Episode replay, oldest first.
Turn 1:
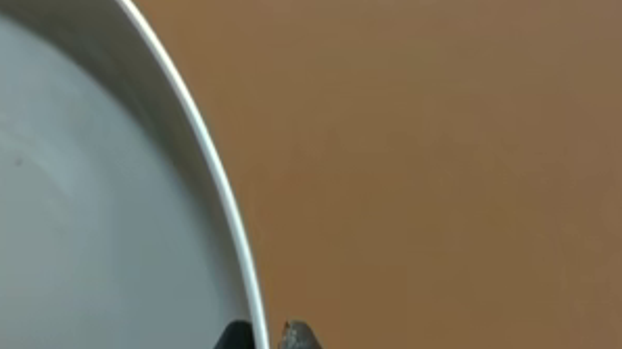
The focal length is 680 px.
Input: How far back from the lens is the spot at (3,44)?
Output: about 123 millimetres
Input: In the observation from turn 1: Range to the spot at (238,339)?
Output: about 86 millimetres
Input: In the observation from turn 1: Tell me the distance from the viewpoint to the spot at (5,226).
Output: about 125 millimetres
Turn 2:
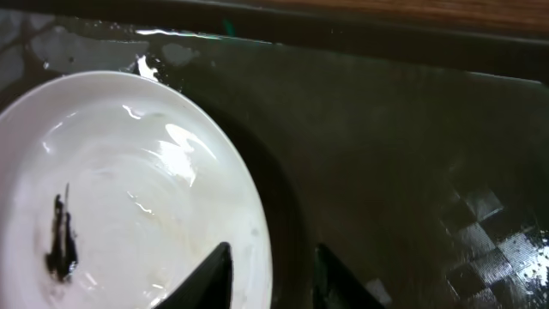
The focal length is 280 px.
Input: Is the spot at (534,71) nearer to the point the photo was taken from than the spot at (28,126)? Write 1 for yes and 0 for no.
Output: 1
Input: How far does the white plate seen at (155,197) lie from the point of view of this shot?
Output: about 152 millimetres
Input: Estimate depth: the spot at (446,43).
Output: about 125 millimetres
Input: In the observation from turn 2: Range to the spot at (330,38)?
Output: about 138 millimetres
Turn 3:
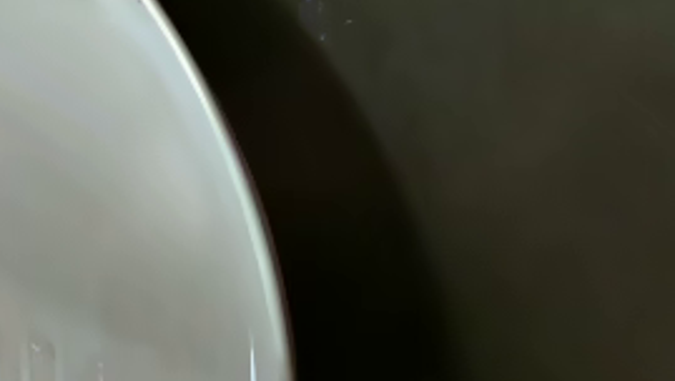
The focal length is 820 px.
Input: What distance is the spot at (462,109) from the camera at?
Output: about 109 millimetres
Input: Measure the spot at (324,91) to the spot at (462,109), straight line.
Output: about 19 millimetres
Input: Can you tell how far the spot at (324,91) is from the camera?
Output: about 114 millimetres
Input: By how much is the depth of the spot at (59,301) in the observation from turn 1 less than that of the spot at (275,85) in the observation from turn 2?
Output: 23 millimetres
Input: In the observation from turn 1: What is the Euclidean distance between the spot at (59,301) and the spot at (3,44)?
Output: about 49 millimetres
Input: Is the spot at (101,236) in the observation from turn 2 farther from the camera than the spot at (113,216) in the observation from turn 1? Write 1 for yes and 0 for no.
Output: 1
